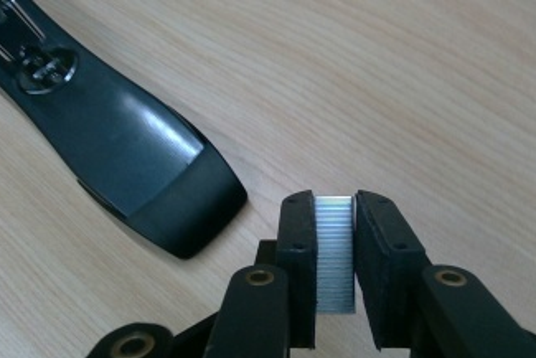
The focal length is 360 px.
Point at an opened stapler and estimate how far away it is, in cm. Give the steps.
Pixel: (111, 124)
Edge pixels: (58, 153), (122, 76)
Size in pixels = √((122 − 58)² + (153 − 76)²) = 100 px
Real size ≈ 4.4 cm
Depth = focal length × real size ÷ size in pixels = 360 × 4.4 ÷ 100 = 15.8 cm
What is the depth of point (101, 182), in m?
0.14
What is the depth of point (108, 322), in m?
0.14
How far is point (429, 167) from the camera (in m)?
0.17
